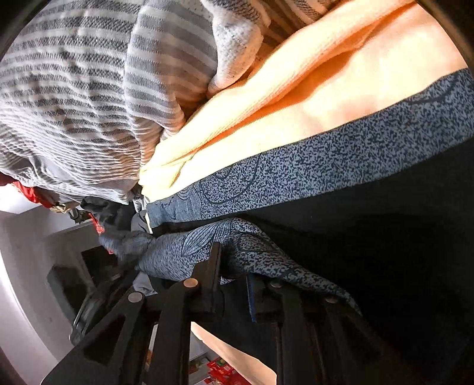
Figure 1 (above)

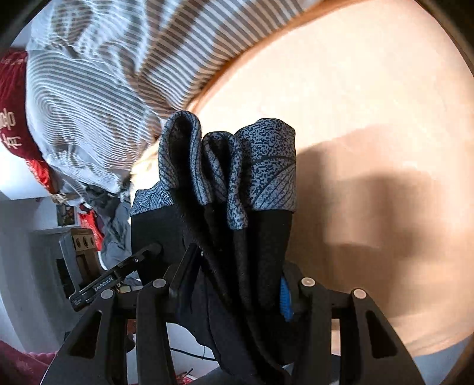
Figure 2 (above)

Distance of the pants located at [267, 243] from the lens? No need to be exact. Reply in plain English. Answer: That's 9 cm.
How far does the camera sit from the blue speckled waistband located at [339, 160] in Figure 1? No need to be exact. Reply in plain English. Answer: Its depth is about 8 cm.
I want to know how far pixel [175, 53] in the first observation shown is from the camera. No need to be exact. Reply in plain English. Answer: 9 cm, roughly.
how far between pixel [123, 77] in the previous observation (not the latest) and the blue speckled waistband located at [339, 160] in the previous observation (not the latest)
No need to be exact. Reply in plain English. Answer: Close to 15 cm.
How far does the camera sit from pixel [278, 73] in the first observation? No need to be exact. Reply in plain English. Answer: About 9 cm from the camera.
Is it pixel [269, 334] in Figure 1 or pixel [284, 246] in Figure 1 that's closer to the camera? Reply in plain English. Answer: It looks like pixel [284, 246] in Figure 1 is nearer.
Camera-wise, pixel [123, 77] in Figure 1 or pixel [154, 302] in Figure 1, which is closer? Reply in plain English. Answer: I'd say pixel [154, 302] in Figure 1.
